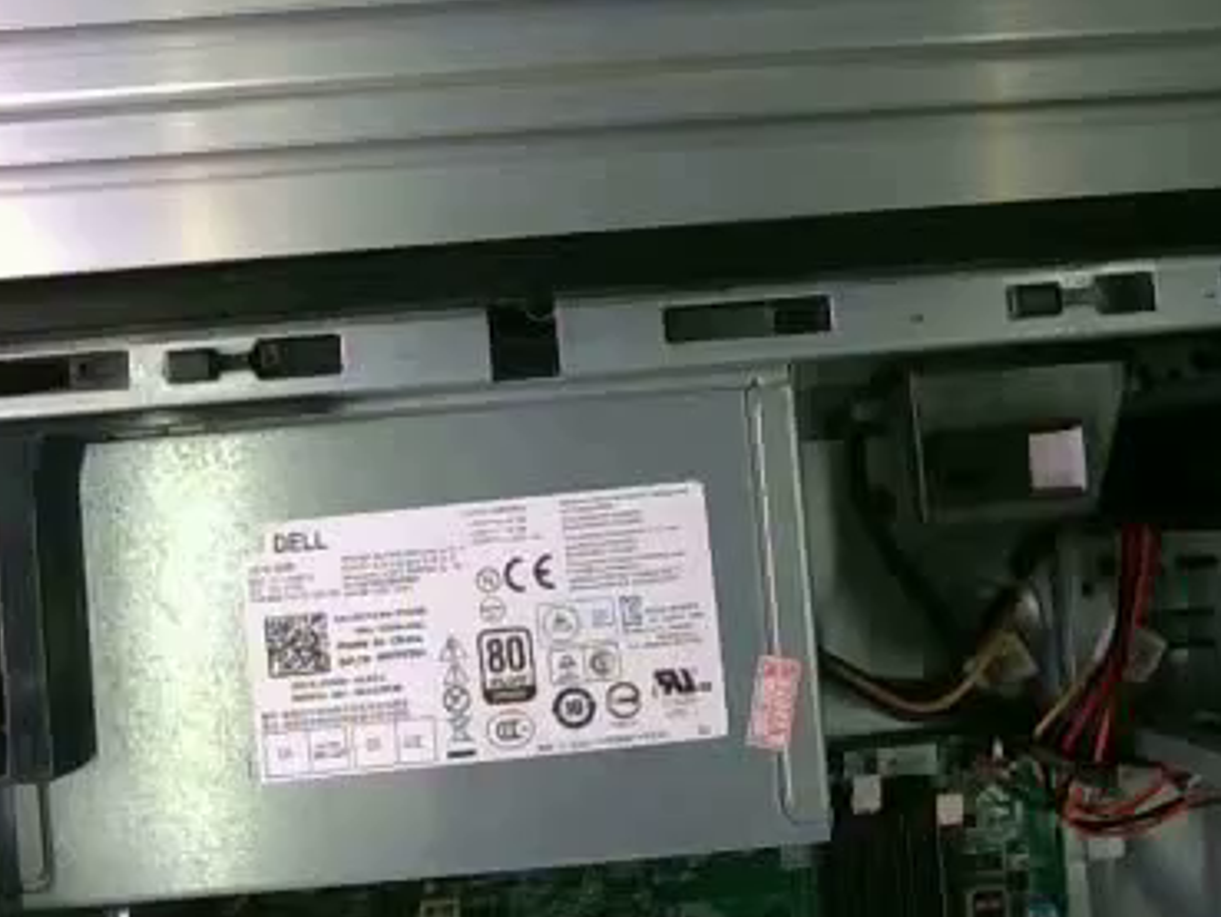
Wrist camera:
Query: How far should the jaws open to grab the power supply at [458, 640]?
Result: 7.6 centimeters.
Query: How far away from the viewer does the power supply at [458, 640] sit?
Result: 21.6 centimeters.
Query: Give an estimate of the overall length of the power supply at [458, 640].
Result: 11.9 centimeters.
